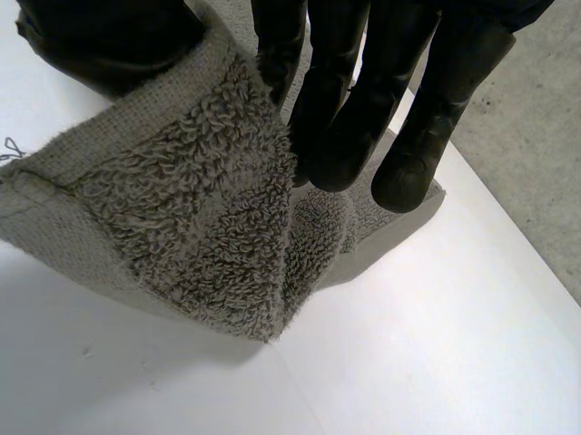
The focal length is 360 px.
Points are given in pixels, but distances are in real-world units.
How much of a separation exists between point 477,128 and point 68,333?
2.043ft

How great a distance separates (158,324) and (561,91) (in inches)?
24.00

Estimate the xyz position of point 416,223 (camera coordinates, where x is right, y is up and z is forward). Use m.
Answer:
(0.113, -0.008, 0.313)

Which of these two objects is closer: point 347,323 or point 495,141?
point 347,323

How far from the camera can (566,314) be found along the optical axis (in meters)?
0.472

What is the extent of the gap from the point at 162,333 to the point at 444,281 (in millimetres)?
239

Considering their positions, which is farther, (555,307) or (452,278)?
(555,307)

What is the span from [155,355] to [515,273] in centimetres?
43.7

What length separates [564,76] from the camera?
496 mm

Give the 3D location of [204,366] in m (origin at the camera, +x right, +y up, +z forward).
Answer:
(-0.032, -0.059, 0.139)

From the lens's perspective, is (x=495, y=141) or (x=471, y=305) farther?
(x=495, y=141)

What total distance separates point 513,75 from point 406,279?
0.451 m

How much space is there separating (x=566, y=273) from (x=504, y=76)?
0.317 meters

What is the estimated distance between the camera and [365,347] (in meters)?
0.197

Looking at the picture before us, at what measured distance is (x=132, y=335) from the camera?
130 mm

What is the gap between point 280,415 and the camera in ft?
0.480

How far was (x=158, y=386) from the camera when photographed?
126mm

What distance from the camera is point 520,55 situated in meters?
0.521

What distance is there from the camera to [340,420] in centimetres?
16.3

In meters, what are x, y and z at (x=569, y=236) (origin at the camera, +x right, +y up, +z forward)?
(0.425, -0.032, 0.533)

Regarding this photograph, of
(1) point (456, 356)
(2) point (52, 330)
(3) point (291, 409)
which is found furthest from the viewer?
(1) point (456, 356)

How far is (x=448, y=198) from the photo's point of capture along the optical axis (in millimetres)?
426

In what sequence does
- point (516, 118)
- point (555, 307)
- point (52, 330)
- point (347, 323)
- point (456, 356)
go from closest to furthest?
point (52, 330) → point (347, 323) → point (456, 356) → point (555, 307) → point (516, 118)
